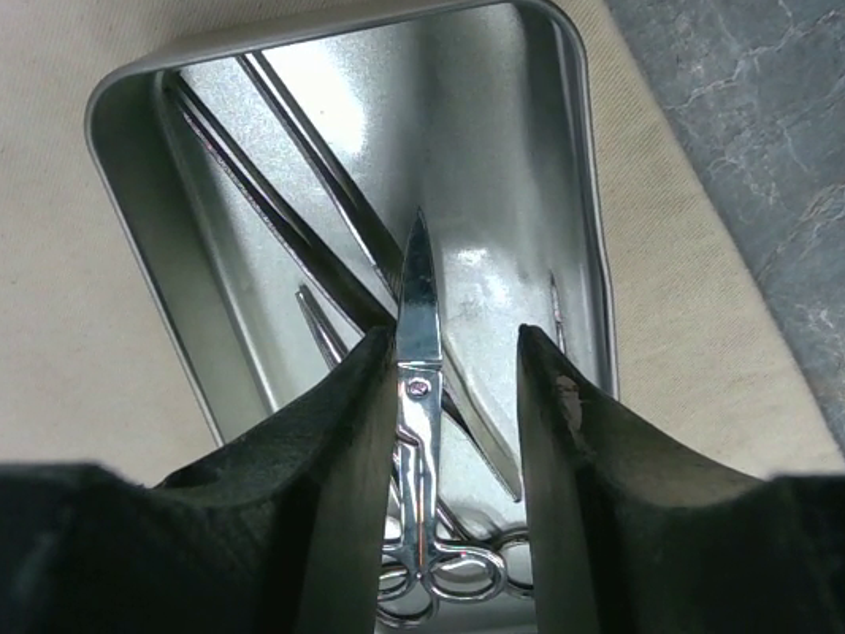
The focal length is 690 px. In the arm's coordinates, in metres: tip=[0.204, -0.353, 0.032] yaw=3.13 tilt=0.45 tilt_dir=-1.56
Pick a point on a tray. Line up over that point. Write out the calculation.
Tray: at (122, 94)
Spot straight below the gripper: (456, 300)
Gap right in the picture ≈ -0.065 m
Gap up in the picture ≈ 0.053 m
Picture right, in the arm's axes = (cos(yaw), sin(yaw)) = (cos(3.13), sin(3.13)) = (-1.000, 0.012)
Picture up, in the arm's axes = (-sin(yaw), cos(yaw)) = (-0.012, -1.000)
Move = gap right * picture right + gap up * picture up = -0.065 * (-1.000, 0.012) + 0.053 * (-0.012, -1.000) = (0.064, -0.054) m
New position = tip + move = (0.204, -0.353) + (0.064, -0.054) = (0.268, -0.407) m
Distance to move = sqrt(0.064^2 + (-0.054)^2) = 0.084 m
Lined up before the move (within 0.02 m)? 0.084 >= 0.02, so no
